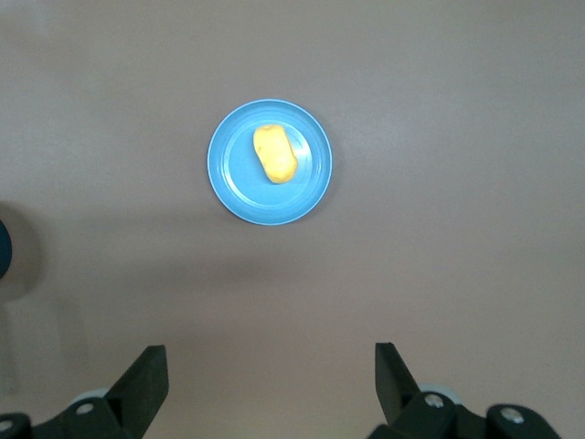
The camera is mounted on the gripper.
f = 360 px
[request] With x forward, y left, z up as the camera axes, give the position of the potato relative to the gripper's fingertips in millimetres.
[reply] (364, 18, 162)
